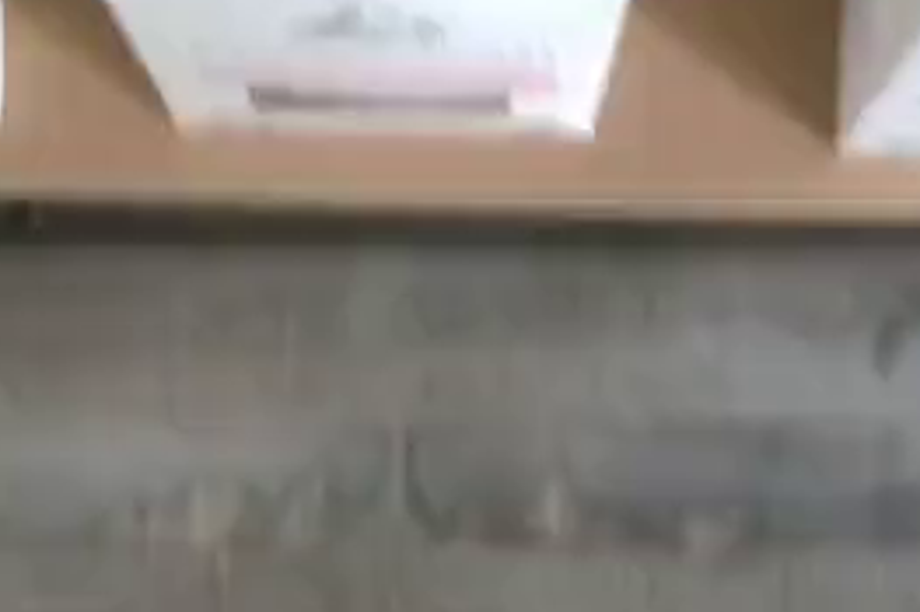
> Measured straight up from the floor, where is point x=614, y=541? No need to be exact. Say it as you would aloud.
Zero millimetres
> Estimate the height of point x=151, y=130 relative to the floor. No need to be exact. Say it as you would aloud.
Seventy-one millimetres
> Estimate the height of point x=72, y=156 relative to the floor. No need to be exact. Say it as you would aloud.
Seventy millimetres
